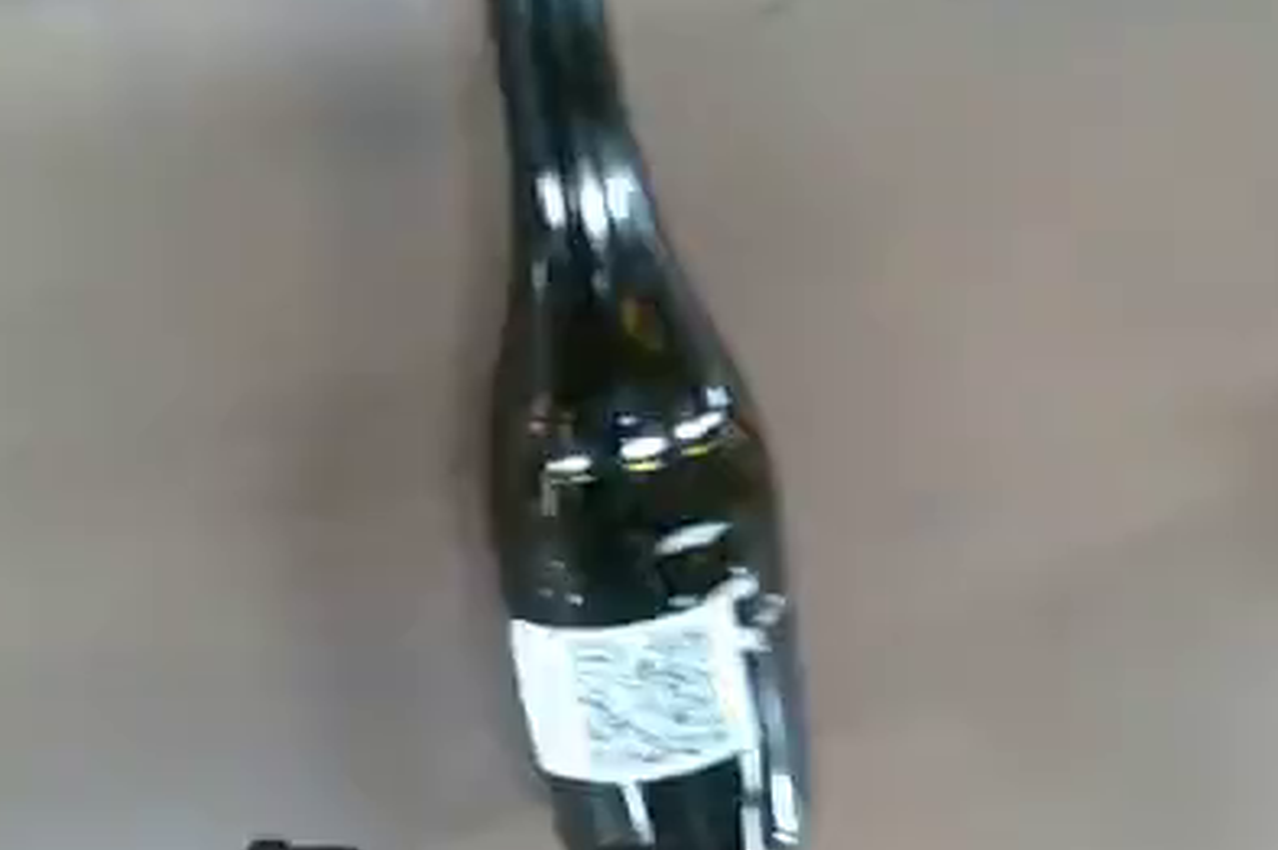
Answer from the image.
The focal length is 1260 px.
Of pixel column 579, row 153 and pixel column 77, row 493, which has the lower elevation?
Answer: pixel column 77, row 493
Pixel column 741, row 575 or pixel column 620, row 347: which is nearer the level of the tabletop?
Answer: pixel column 620, row 347
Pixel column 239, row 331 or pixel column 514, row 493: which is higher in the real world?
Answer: pixel column 514, row 493
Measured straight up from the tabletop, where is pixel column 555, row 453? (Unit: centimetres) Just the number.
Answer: 5.4
